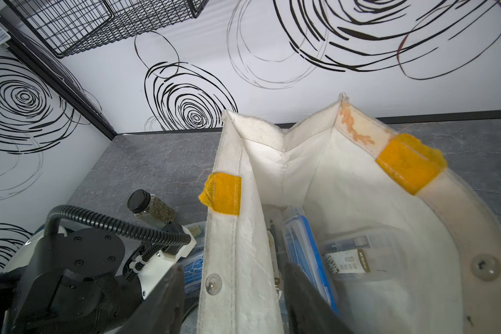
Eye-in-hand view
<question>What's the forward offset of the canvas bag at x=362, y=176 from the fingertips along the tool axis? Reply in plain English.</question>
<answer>Roughly 0.114 metres ahead of the tips.</answer>
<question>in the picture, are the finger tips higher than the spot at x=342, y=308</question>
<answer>Yes.</answer>
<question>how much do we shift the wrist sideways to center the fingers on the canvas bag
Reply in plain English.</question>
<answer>Probably 0.138 metres right.</answer>
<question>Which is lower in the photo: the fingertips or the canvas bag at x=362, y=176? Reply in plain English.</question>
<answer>The fingertips are lower in the photo.</answer>
